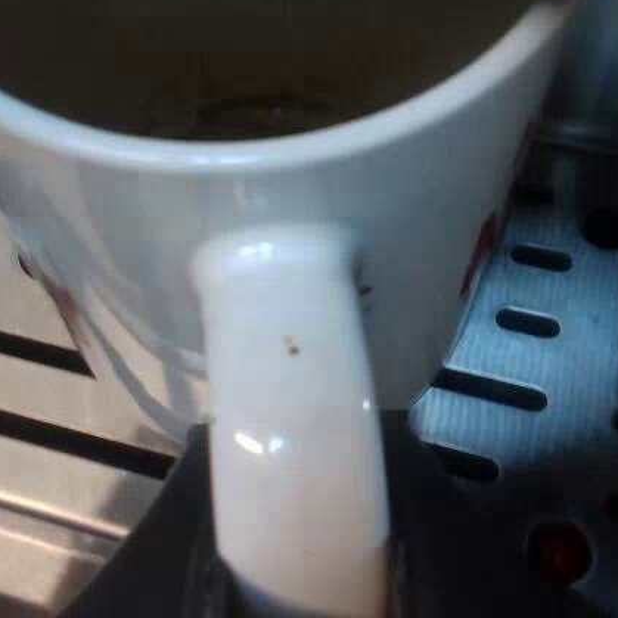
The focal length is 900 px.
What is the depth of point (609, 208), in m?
0.193
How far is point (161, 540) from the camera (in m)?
0.079
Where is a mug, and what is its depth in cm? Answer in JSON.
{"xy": [157, 75], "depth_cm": 16.2}
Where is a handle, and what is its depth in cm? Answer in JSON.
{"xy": [298, 469], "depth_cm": 8.1}
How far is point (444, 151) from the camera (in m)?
0.092
